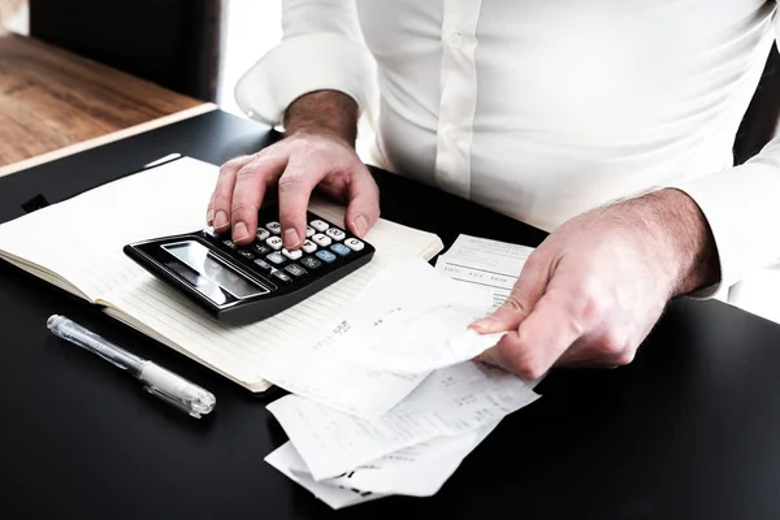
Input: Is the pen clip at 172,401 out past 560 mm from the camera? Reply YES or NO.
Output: YES
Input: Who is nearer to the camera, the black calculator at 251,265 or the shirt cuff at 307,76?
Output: black calculator
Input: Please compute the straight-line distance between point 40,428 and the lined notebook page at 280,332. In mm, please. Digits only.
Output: 166
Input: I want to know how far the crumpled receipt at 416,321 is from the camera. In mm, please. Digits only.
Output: 802
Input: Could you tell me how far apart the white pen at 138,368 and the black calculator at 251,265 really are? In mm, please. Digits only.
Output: 118
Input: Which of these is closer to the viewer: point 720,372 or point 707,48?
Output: point 720,372
